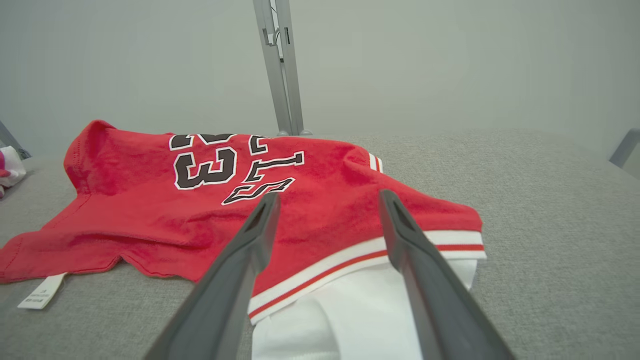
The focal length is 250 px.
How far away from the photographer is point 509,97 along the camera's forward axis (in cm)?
63.6

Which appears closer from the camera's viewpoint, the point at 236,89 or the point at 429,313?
the point at 429,313

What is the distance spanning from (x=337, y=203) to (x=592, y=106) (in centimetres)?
88.0

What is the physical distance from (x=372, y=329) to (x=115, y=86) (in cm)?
88.6

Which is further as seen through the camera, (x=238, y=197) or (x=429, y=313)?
(x=238, y=197)

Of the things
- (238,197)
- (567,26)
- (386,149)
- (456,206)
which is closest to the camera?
(456,206)

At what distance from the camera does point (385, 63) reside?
0.605 meters

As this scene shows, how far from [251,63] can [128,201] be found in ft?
1.551

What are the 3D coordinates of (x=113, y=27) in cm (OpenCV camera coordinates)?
(-51.7, -38.0, 59.1)

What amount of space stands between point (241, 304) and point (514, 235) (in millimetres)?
248

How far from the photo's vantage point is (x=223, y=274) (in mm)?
69

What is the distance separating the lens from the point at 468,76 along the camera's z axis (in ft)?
2.007

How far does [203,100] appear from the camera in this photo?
690mm

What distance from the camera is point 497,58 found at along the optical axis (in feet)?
1.919

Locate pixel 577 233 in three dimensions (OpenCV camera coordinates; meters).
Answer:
(0.235, 0.050, 0.216)

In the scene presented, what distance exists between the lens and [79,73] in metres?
0.662

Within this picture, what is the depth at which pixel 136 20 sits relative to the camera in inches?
22.88

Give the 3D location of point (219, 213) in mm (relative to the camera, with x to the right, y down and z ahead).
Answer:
(-87, 30, 214)

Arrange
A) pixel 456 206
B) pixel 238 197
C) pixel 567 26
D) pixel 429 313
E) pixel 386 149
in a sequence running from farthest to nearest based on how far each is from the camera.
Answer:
pixel 567 26
pixel 386 149
pixel 238 197
pixel 456 206
pixel 429 313

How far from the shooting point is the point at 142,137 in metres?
0.290

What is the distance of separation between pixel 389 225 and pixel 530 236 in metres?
0.211

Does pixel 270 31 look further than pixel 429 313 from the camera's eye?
Yes

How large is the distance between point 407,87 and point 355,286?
1.967 feet
